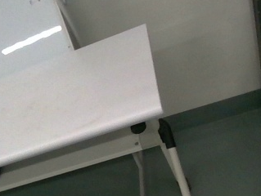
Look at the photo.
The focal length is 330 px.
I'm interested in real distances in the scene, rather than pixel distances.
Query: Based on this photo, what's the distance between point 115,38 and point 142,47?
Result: around 163 millimetres
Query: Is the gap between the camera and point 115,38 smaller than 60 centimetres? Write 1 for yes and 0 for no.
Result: 0
